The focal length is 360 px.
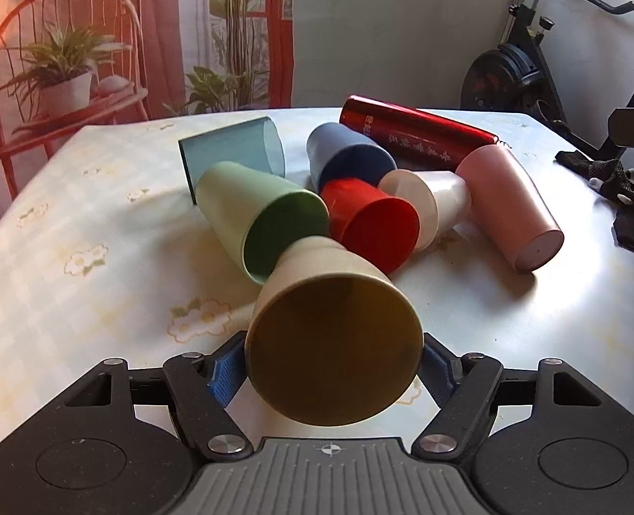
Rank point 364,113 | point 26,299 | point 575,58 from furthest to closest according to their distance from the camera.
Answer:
point 575,58
point 364,113
point 26,299

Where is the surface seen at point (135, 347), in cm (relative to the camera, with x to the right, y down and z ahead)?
(-12.4, 6.1, 21.7)

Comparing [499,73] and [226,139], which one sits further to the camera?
[499,73]

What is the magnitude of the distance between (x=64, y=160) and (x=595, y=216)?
738mm

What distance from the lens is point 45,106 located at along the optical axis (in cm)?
62.1

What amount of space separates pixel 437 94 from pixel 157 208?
154.3 centimetres

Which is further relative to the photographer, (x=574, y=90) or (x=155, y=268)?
(x=574, y=90)

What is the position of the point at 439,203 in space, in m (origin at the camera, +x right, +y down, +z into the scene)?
(0.092, -0.041, 0.258)

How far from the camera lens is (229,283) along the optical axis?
0.262m

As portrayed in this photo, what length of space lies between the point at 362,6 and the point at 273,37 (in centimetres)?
52.0

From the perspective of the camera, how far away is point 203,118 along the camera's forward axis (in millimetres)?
516

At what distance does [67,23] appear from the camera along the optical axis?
54.0 cm

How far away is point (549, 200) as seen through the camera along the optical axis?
1.207 feet

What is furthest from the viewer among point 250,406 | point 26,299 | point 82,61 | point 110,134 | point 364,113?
point 82,61

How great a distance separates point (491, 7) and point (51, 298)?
1.809 m

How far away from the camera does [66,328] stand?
221 millimetres

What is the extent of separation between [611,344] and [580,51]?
1360 mm

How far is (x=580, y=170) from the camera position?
1.392ft

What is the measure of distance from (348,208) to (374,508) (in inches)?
8.60

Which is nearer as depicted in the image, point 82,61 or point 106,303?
point 106,303

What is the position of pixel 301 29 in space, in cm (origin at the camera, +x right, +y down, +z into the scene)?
(-7.1, -92.1, 124.3)

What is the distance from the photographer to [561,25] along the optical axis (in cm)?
96.8

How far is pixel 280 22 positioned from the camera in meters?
0.946
